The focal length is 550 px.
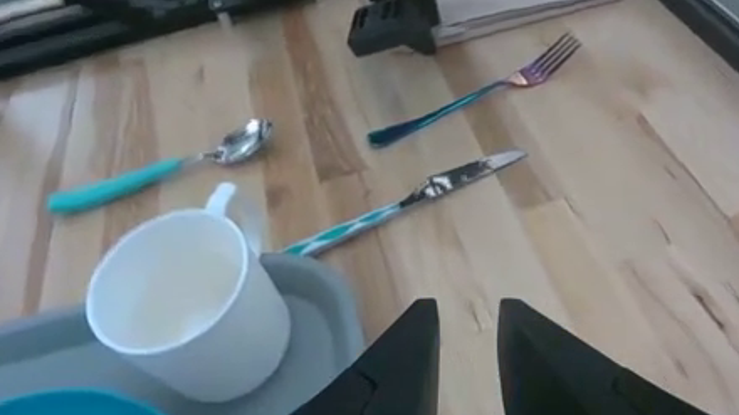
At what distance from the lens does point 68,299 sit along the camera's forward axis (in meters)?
0.416

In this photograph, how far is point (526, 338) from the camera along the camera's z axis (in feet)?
0.274

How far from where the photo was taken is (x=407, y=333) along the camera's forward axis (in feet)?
0.284

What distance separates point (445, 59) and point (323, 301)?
271mm

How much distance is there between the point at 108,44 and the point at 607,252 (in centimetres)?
56.2

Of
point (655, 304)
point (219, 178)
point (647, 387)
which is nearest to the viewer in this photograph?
point (647, 387)

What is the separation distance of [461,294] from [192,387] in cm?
16.9

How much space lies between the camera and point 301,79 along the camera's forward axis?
53.2cm

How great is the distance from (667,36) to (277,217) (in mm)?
376

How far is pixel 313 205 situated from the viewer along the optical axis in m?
0.429

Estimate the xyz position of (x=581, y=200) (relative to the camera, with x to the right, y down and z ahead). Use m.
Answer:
(0.153, -0.005, 0.381)

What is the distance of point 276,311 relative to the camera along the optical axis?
32.5 centimetres

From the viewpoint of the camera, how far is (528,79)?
1.547 ft

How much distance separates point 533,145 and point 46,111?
479mm

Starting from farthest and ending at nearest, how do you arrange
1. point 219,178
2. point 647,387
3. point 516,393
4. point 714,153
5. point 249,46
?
point 249,46
point 219,178
point 714,153
point 516,393
point 647,387

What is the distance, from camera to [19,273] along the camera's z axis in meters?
0.443

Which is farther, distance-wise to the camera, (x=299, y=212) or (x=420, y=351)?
(x=299, y=212)

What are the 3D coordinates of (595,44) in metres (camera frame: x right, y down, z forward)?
(0.206, -0.148, 0.486)

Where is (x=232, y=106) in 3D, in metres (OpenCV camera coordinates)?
(-0.126, -0.093, 0.527)

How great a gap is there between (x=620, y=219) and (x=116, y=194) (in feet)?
1.303

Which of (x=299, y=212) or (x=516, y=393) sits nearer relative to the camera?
(x=516, y=393)

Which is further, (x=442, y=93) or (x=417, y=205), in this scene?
(x=442, y=93)

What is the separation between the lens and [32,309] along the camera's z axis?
0.417 meters
